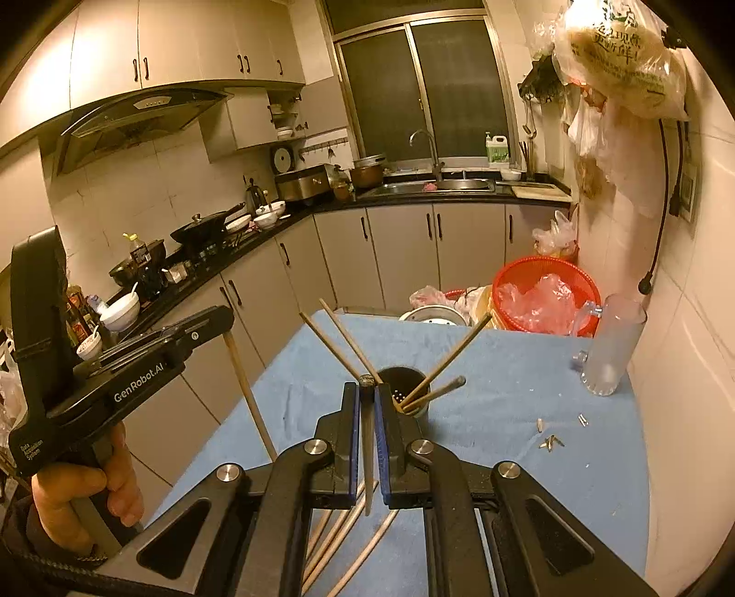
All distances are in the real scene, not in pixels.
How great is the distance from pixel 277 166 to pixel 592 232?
196.4 cm

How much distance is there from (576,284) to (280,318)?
4.419 ft

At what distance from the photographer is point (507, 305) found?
0.662m

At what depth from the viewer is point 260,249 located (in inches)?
49.91

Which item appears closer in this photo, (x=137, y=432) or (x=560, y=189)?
(x=137, y=432)

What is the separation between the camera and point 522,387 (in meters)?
0.396

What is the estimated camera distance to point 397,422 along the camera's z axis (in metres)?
0.094

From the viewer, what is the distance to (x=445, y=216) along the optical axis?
131.0 cm

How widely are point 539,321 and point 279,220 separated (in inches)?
52.25

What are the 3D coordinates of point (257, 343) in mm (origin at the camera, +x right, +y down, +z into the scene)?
(-520, 127, 1316)

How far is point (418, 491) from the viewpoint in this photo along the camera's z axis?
64 millimetres

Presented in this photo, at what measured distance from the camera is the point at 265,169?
71.89 inches

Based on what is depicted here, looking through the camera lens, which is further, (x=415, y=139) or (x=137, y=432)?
(x=415, y=139)

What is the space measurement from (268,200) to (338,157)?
607 mm

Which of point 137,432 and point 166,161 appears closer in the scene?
point 137,432

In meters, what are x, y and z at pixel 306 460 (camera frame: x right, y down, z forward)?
(-0.016, 0.040, 0.072)

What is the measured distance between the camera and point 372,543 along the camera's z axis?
0.829ft

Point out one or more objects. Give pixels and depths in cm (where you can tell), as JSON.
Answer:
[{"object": "dark holder cup", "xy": [404, 376], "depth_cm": 35.5}, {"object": "metal bowl", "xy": [434, 316]}, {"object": "red basket", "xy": [544, 294], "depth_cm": 63.3}, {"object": "clear glass mug", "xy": [610, 348]}]
